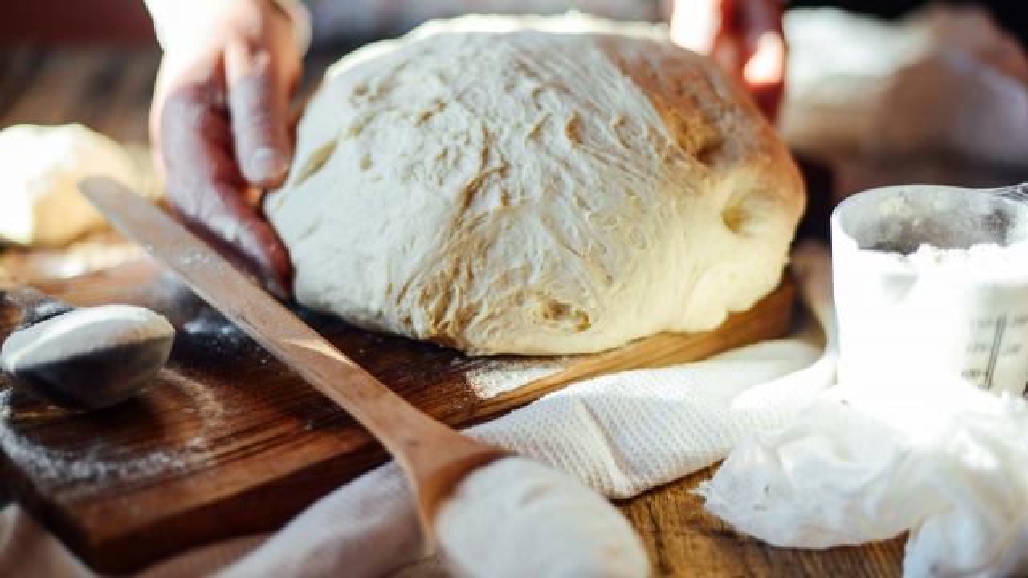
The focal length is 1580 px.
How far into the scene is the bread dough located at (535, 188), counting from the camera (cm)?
67.4 centimetres

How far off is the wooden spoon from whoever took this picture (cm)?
62.9 centimetres

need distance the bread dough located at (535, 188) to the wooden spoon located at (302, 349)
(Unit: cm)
12.3 centimetres

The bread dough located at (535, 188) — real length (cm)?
22.8 centimetres

